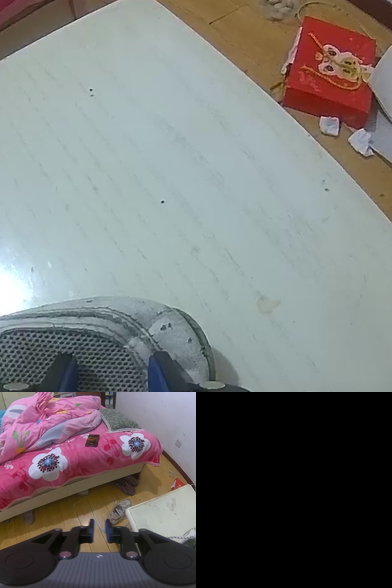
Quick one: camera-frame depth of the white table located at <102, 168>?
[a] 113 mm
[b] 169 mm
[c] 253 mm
c
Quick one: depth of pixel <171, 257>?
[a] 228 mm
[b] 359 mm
a
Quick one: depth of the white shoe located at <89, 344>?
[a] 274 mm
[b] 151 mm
b
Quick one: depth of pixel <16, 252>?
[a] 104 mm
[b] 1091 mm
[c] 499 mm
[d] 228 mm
d
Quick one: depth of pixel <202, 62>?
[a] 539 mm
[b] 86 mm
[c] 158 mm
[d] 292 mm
d
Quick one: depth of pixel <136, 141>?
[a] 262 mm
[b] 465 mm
a
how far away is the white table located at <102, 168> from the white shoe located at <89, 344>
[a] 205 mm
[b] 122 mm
b
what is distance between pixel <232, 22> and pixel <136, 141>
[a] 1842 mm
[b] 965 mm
b
